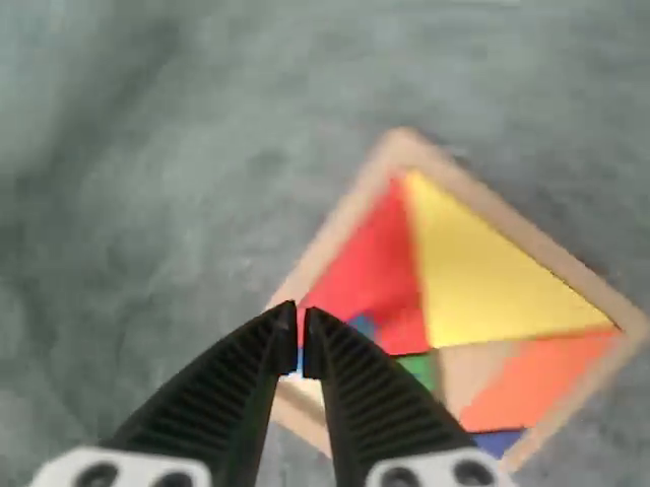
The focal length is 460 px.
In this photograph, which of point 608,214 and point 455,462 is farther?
point 608,214

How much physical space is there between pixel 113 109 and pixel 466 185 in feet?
0.43

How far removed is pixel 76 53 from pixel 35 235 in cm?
7.1

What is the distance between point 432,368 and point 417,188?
7.1 centimetres

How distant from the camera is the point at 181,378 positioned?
0.309 feet

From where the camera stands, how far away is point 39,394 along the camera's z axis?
0.19m

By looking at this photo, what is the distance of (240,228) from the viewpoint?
6.93 inches

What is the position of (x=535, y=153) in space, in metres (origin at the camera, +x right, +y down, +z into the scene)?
(0.074, -0.033, 0.169)

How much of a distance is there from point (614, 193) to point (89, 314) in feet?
0.68

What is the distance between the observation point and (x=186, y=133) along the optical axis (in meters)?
0.17

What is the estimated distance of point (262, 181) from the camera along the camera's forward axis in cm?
17.3

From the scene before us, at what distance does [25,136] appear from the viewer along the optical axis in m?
0.17

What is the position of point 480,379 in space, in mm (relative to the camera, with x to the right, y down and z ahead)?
(57, 53, 179)

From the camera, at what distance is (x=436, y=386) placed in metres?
0.18

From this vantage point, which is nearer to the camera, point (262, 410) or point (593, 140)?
point (262, 410)

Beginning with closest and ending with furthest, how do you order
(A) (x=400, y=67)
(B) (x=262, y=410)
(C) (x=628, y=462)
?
1. (B) (x=262, y=410)
2. (A) (x=400, y=67)
3. (C) (x=628, y=462)

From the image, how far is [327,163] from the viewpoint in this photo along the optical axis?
171 mm

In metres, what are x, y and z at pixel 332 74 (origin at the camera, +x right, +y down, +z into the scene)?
(-0.001, -0.061, 0.166)

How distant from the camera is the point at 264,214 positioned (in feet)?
0.57

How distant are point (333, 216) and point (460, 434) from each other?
0.10m

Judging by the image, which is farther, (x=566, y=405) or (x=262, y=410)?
(x=566, y=405)

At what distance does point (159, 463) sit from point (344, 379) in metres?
0.04

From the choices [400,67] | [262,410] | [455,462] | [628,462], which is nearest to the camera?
[455,462]
